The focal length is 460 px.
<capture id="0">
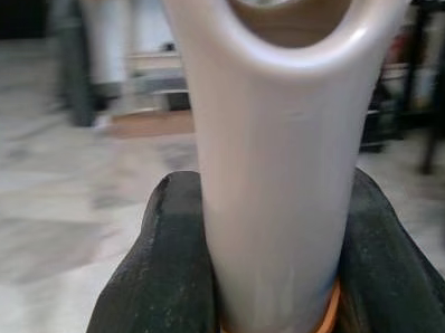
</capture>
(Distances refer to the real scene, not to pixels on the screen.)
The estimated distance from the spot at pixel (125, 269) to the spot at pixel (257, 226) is 0.022 m.
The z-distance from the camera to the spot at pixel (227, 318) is 0.070 m.
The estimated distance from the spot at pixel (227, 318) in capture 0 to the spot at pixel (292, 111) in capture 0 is 0.033 m.
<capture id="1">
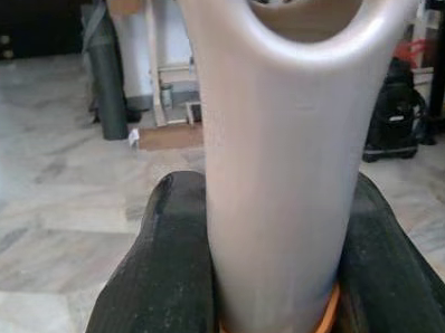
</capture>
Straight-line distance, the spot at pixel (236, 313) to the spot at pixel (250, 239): 0.014 m.
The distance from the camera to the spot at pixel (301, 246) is 0.061 m.
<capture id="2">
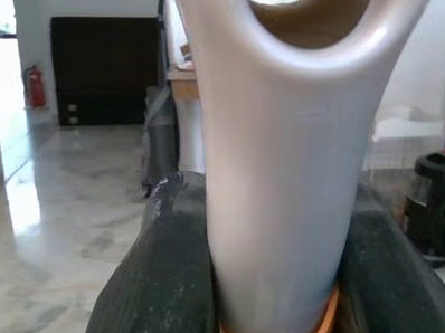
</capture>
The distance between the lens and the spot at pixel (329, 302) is 0.070 m.
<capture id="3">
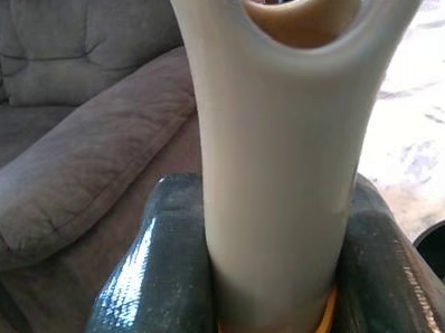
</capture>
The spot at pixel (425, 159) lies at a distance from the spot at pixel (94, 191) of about 1.072 m.
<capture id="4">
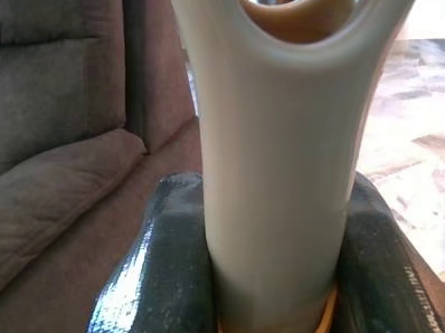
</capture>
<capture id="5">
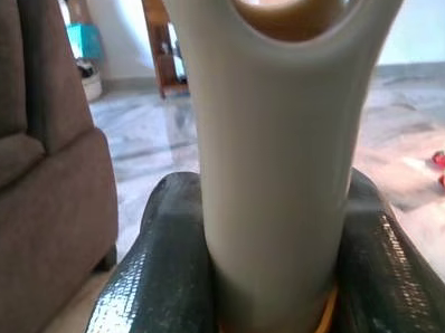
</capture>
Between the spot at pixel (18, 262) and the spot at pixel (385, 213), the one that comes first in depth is the spot at pixel (385, 213).
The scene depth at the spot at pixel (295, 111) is 0.067 m.
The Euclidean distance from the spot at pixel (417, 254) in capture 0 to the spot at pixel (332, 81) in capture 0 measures 0.030 m.
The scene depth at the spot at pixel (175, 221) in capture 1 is 0.072 m.
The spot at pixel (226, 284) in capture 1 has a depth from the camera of 0.066 m.
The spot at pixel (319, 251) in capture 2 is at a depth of 0.062 m.
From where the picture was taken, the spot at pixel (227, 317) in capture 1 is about 0.070 m away.
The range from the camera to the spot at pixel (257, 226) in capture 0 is 0.059 m.
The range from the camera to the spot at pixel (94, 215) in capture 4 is 0.804 m.
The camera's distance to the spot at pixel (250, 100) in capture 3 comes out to 0.066 m.
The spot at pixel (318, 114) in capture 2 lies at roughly 0.058 m from the camera.
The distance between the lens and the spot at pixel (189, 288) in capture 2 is 0.063 m.
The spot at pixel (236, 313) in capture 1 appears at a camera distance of 0.068 m.
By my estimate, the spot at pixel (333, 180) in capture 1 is 0.058 m from the camera.
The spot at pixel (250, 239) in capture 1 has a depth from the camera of 0.061 m.
